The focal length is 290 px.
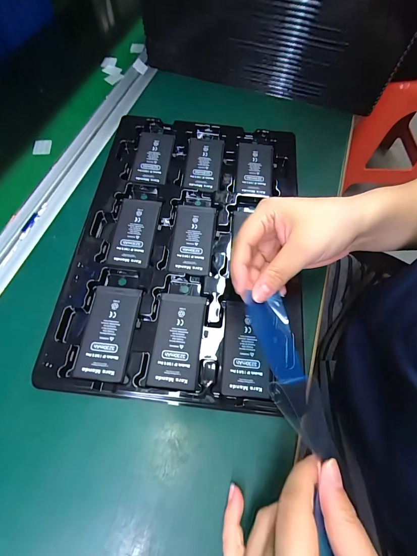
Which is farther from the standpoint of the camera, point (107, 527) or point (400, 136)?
point (400, 136)

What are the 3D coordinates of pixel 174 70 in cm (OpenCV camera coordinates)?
(-5.2, -31.9, 44.1)

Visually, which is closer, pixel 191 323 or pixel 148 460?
pixel 148 460

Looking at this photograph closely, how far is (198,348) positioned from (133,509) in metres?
0.13

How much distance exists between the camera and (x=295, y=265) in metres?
0.23

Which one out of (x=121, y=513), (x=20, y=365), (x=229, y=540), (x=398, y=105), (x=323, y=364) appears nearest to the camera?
(x=229, y=540)

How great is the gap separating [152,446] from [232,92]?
1.541 ft

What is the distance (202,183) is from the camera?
0.34 metres

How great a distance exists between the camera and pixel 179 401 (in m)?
0.24

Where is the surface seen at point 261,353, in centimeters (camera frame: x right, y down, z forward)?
(4.7, 6.8, 25.7)

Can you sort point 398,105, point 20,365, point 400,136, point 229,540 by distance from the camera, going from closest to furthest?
point 229,540, point 20,365, point 398,105, point 400,136

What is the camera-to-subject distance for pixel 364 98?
1.266 ft

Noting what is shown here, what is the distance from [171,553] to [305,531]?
115 millimetres

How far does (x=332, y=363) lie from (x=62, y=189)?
0.38 metres

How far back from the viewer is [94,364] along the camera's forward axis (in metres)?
0.25

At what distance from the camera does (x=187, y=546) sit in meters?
0.20

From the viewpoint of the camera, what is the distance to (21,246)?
30.2 centimetres

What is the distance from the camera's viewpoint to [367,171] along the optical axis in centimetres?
108.3

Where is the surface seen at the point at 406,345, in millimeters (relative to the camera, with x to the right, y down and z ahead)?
(149, 51, 215)

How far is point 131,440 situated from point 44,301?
148 mm

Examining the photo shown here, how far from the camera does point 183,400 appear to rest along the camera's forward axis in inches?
9.46

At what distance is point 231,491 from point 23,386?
187 mm
